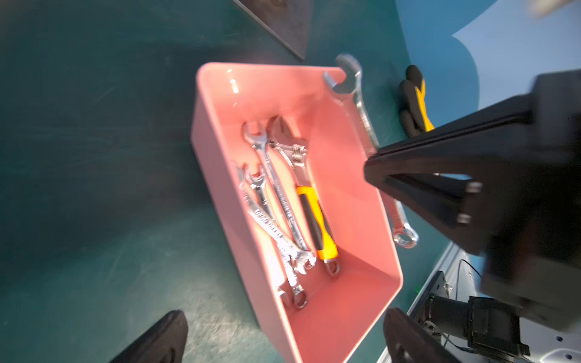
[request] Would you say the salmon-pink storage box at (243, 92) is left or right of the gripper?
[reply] left
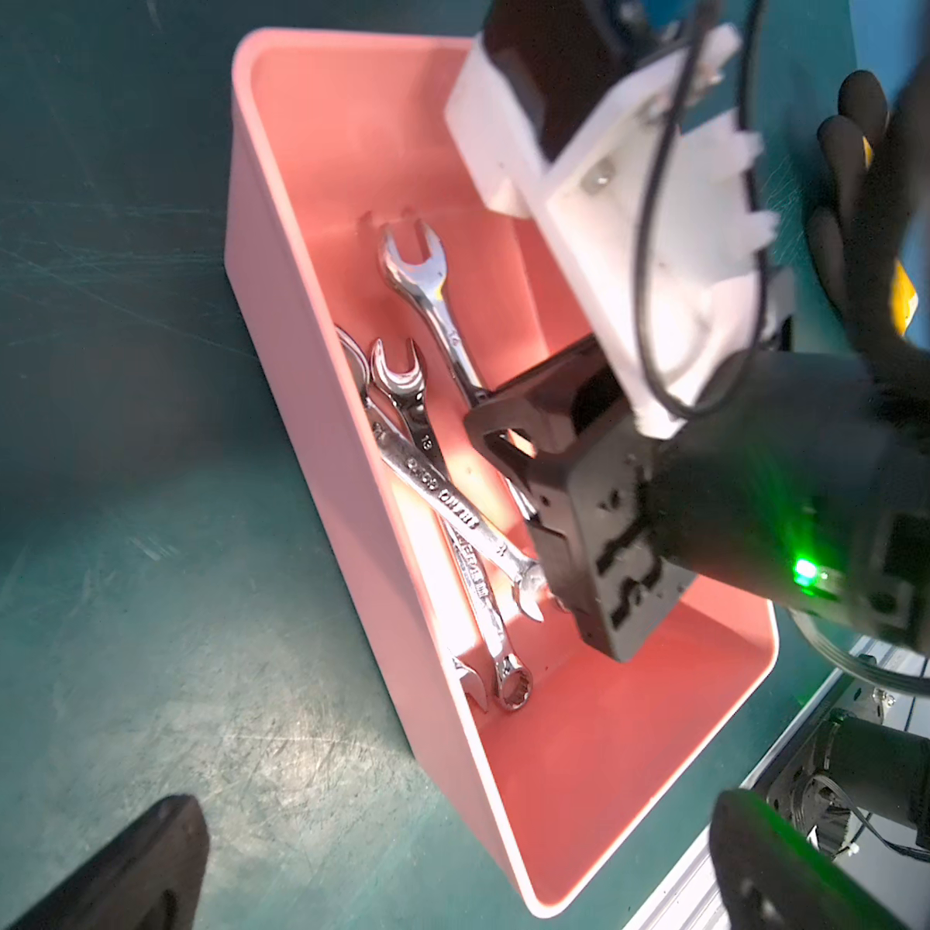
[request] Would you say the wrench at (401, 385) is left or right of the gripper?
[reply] left
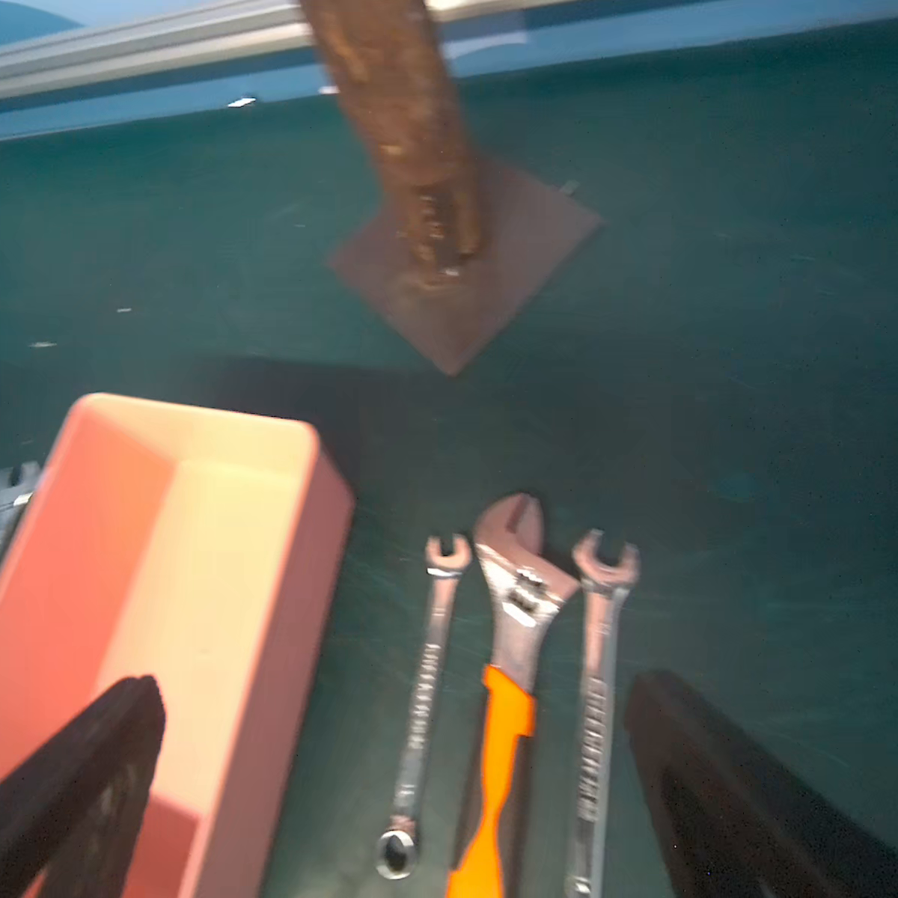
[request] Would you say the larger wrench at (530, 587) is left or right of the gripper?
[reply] right
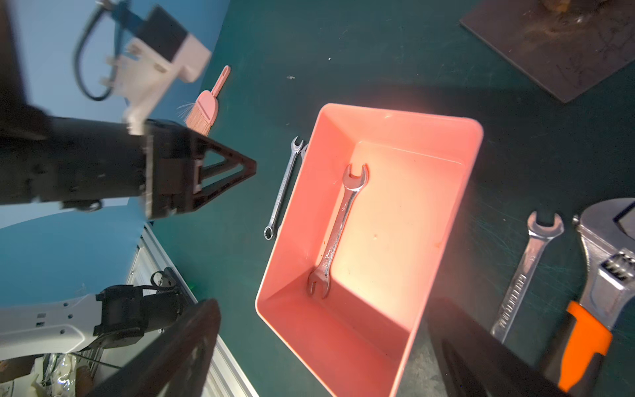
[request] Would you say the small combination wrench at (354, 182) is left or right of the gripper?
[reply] right
